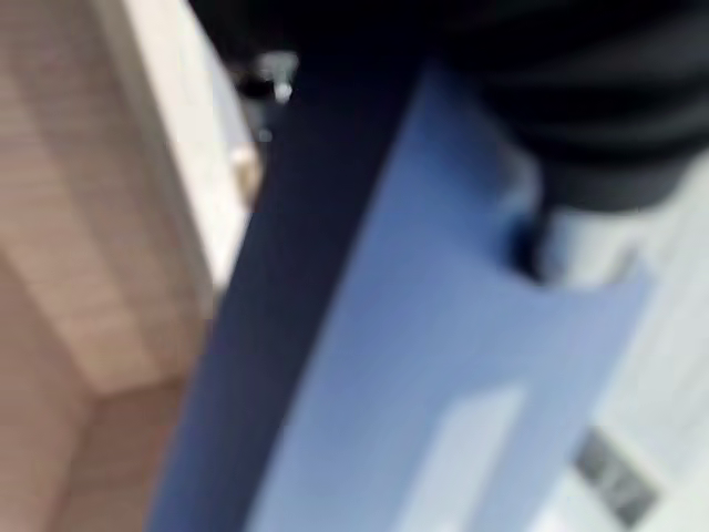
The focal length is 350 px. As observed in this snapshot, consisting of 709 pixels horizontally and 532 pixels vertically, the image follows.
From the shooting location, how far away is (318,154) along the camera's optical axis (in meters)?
0.07

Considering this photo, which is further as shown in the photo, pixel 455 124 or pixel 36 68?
pixel 36 68

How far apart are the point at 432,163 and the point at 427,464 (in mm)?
88

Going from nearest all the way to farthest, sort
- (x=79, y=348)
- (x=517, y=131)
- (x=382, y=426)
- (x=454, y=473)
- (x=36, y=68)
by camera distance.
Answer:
(x=517, y=131)
(x=382, y=426)
(x=454, y=473)
(x=36, y=68)
(x=79, y=348)

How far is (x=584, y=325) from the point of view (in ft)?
0.36

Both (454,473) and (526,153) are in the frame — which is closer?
(526,153)

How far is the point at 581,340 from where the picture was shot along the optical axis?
11.3 centimetres

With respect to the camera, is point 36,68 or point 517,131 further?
point 36,68

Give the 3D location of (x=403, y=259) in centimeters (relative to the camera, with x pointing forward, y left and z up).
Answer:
(6.7, -0.8, 0.5)

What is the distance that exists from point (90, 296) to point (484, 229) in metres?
0.51

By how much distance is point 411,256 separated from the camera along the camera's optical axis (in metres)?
0.07

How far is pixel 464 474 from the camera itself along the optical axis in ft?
0.39

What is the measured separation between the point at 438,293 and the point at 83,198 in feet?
1.55

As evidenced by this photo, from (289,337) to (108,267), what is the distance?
46.6cm

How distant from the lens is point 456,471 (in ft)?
0.38

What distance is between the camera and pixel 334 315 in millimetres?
64

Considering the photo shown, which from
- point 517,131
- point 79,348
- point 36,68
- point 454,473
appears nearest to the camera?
point 517,131

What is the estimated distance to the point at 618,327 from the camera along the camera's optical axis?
120mm

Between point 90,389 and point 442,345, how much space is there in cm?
55.3

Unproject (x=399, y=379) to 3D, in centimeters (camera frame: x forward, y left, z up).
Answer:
(7.9, -0.8, -2.1)

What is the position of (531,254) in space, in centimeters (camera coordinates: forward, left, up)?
(8.1, -4.0, 0.7)

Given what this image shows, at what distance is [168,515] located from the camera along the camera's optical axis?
3.99 inches

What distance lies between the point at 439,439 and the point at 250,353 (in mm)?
62
